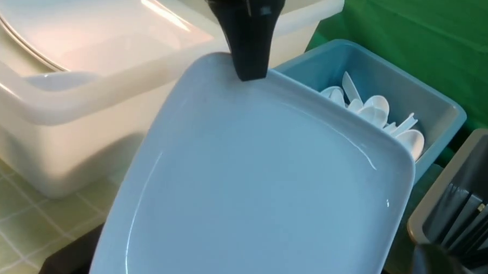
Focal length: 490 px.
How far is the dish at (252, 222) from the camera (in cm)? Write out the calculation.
True size: about 20.2 cm
Edge pixels: (126, 174), (380, 270)
Size in pixels = sqrt((380 - 126)^2 + (270 - 174)^2) = 272 px
Depth = focal length * true size / size in pixels = 490 * 20.2 / 272 = 36.4 cm
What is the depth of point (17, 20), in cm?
68.4
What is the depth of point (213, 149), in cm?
37.1
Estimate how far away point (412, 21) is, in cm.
70.9
